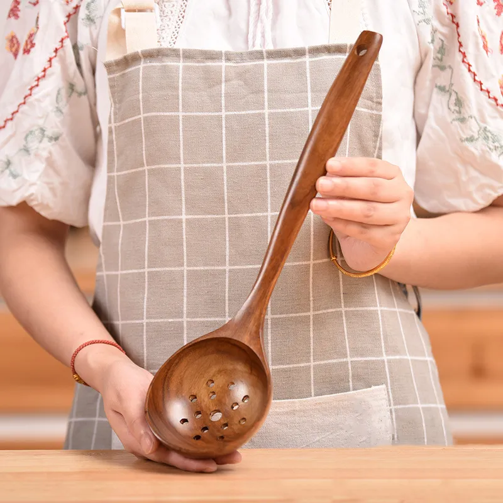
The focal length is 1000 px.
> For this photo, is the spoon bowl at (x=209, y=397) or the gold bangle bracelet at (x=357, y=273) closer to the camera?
The spoon bowl
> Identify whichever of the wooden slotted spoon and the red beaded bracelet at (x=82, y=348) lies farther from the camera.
The red beaded bracelet
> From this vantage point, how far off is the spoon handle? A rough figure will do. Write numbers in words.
Seven hundred twenty-five millimetres
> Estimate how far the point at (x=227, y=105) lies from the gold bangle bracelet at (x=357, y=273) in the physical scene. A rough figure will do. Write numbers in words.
One hundred eighty-three millimetres
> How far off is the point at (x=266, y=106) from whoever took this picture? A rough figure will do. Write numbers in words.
Eight hundred sixty millimetres
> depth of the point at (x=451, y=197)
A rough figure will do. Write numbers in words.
Nine hundred nineteen millimetres
